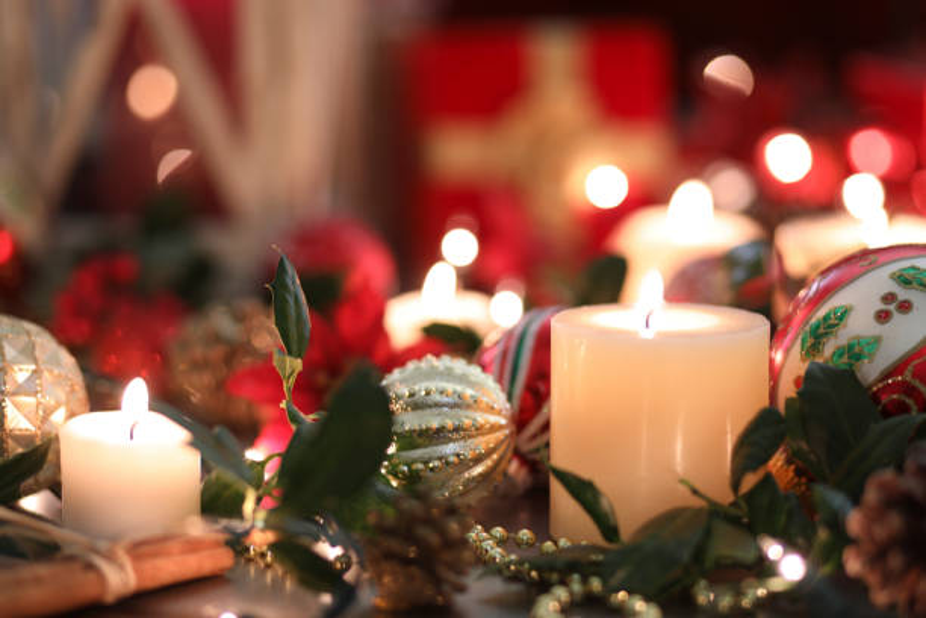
Seen from the camera, the pine cone at (418, 552) lies at a depth of 568 millimetres.
The estimated depth of the green holly leaf at (338, 446) from the camera is 563 millimetres.
Relative to the camera, the small white candle at (649, 405) sits at a depth of 608 millimetres.
From the viewpoint of this photo, the glittered ornament at (525, 379) is 693 millimetres away.
Seen from the camera, the silver glitter bauble at (448, 427) lies at a depth of 640 millimetres.
